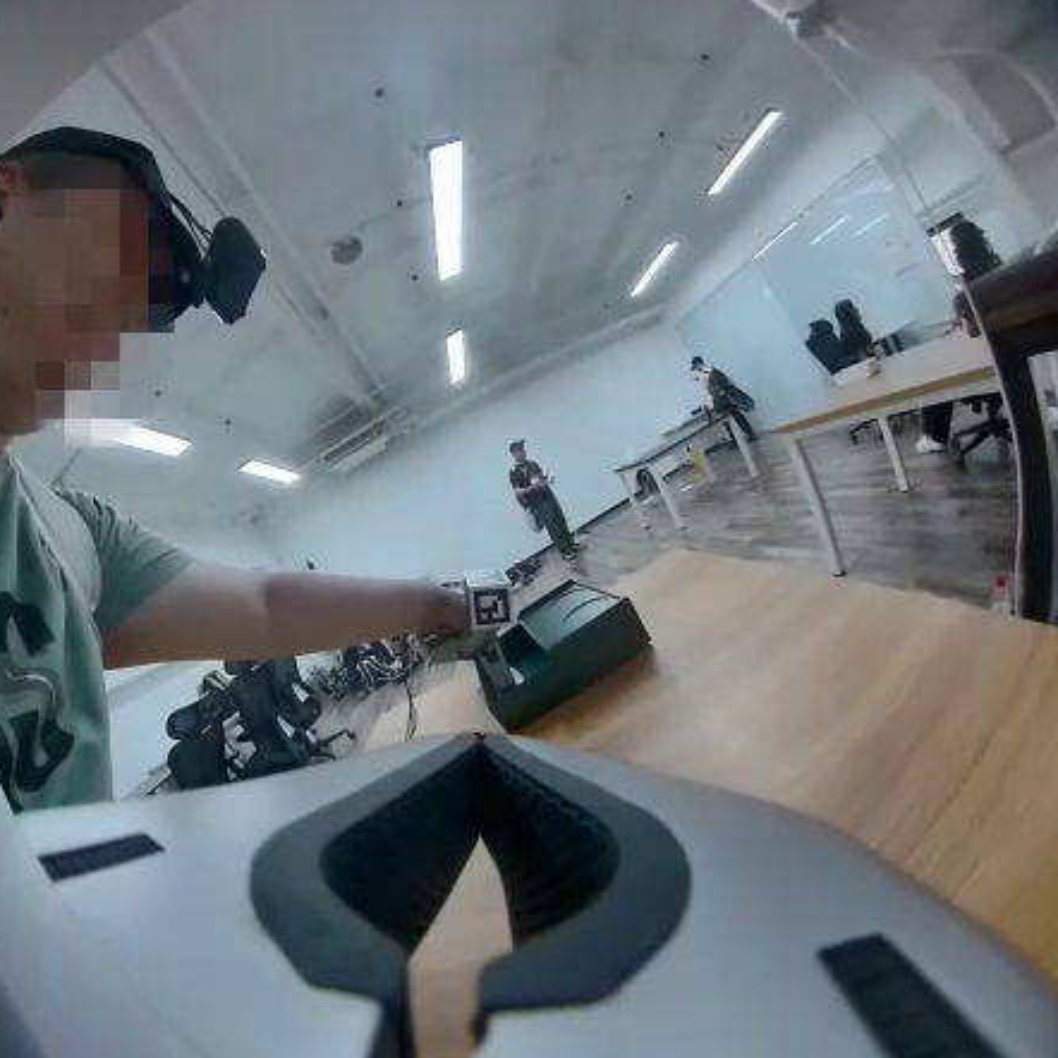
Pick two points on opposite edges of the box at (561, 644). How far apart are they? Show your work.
Real span ≈ 26.4 cm
Opposite edges: (484, 693), (630, 601)
Span in the image = sqrt((630 - 484)^2 + (693 - 601)^2) = 173 px
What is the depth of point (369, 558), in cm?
541.9
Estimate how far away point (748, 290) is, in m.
3.59
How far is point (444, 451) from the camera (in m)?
5.28
